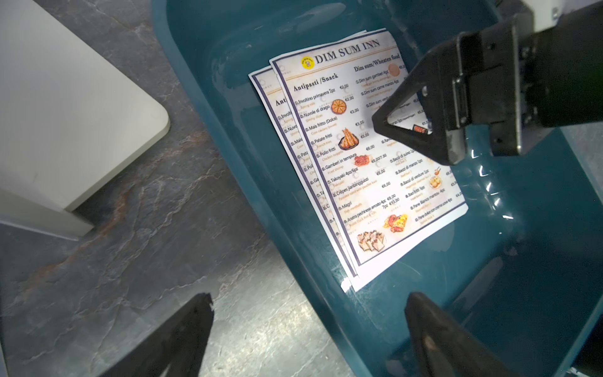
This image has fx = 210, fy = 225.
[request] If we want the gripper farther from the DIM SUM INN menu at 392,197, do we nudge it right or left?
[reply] Left.
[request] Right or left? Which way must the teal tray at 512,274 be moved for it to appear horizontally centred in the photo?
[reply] Left.
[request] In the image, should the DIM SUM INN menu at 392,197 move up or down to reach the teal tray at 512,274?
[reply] Down.
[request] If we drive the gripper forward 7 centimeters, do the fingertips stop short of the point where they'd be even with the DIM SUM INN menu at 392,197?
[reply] Yes.
